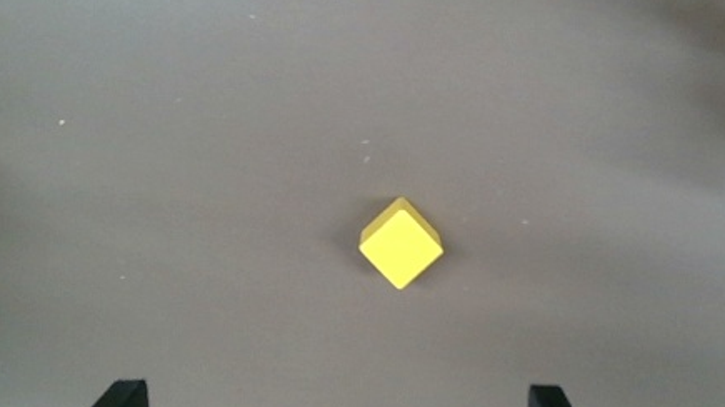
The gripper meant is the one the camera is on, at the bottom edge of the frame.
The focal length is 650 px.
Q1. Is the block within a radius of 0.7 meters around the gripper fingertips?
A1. yes

